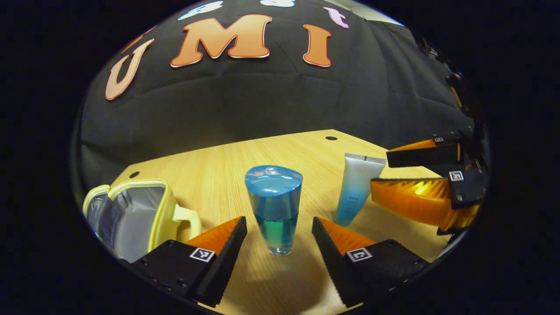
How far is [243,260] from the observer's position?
13.3 cm

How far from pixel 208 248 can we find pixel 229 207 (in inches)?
6.35

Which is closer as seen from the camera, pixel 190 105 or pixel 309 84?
pixel 190 105

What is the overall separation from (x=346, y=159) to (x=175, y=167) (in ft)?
1.58

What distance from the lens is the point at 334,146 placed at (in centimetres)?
49.1

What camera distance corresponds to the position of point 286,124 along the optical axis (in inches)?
24.47

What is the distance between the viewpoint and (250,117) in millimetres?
540

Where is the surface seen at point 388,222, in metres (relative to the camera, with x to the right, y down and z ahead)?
(0.190, 0.124, 0.166)

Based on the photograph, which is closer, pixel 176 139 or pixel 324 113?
pixel 176 139

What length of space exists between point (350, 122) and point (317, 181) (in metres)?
0.47

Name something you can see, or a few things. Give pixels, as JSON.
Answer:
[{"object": "bottle", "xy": [274, 208]}]

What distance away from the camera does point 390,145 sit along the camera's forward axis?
0.58 metres

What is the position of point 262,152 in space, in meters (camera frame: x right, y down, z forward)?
(-0.057, -0.026, 0.451)

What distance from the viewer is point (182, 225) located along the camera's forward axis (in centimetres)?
16.9

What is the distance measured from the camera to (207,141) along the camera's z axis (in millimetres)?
521

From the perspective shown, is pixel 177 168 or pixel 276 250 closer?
pixel 276 250

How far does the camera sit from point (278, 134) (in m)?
0.64

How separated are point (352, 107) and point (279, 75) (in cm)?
36.5
